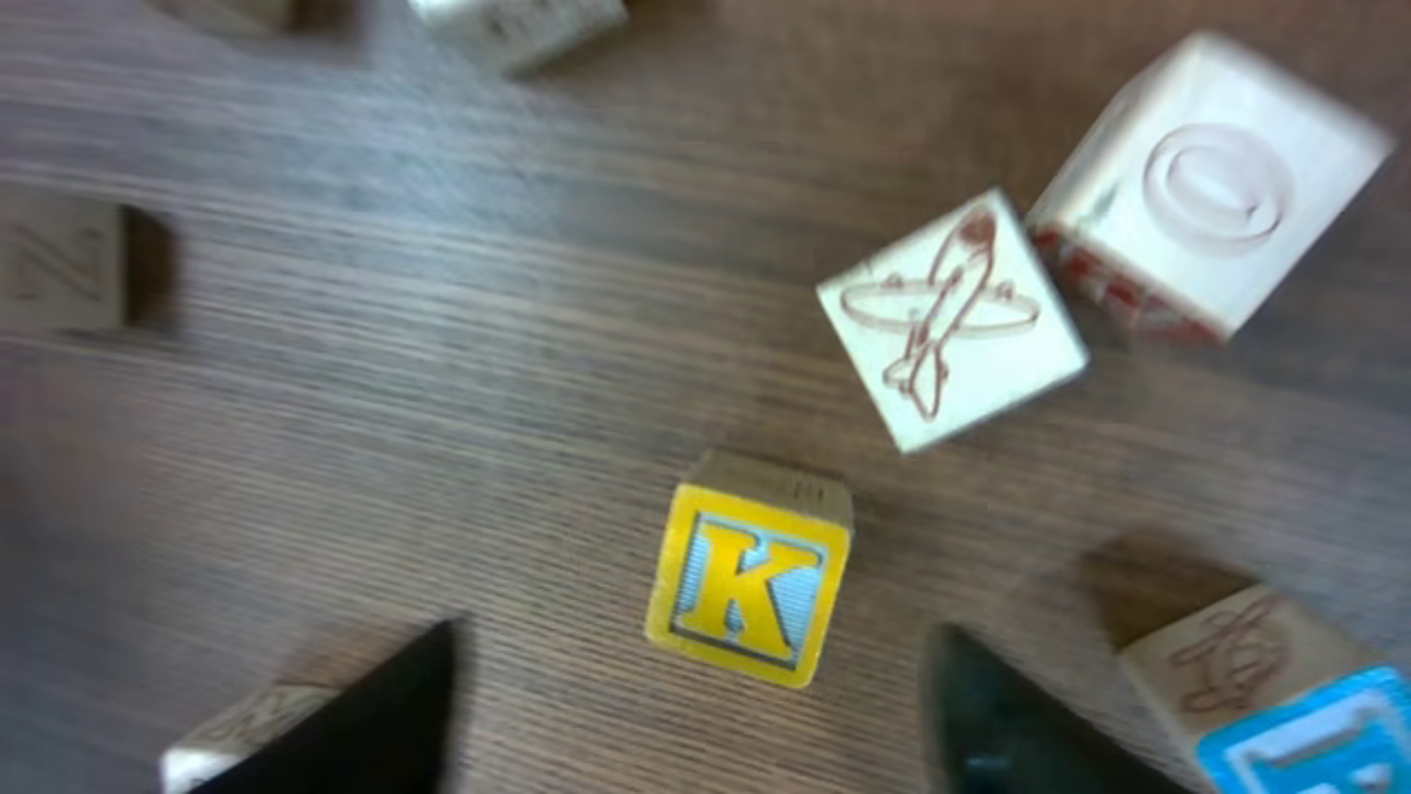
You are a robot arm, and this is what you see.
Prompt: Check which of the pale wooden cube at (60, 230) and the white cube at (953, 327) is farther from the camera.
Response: pale wooden cube

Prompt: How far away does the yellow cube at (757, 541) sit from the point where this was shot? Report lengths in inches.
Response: 4.6

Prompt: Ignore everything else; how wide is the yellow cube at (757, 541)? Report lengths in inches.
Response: 1.1

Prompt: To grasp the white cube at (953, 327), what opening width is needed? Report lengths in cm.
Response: 3.0

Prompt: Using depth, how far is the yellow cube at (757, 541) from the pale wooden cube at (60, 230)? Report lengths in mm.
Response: 167

